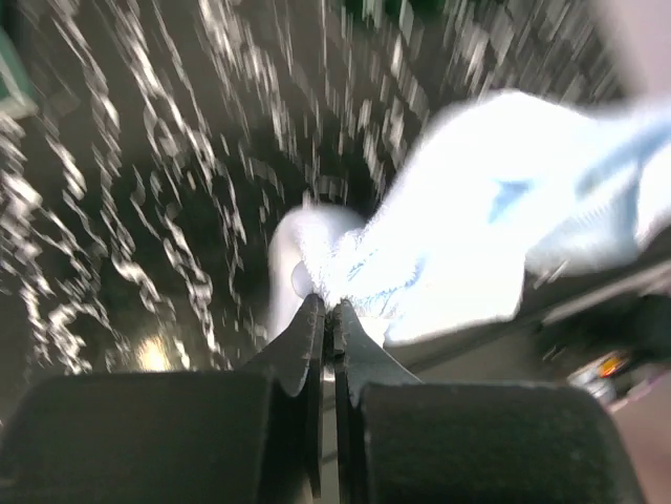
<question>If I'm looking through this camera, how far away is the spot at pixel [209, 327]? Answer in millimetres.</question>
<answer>Somewhere near 468 millimetres.</answer>
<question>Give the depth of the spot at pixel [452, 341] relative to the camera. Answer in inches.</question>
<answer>Around 21.3 inches.</answer>
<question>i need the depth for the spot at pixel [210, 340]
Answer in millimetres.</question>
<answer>Roughly 466 millimetres.</answer>
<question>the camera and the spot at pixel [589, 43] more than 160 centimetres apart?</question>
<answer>No</answer>
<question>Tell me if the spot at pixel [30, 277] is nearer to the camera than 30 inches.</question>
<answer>Yes</answer>
